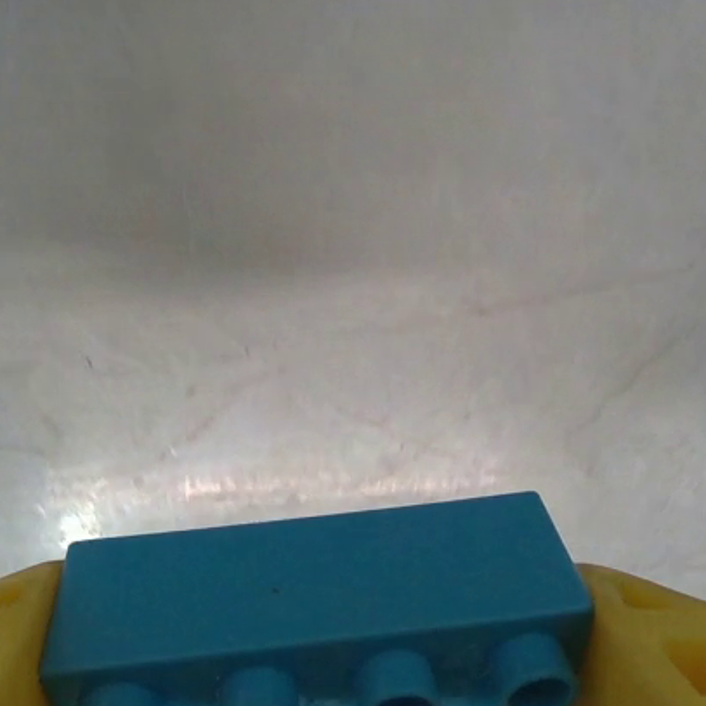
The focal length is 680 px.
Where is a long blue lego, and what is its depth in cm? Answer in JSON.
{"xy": [411, 635], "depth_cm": 7.7}
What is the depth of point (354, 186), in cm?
15.9
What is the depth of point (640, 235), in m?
0.18
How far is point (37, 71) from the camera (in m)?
0.14
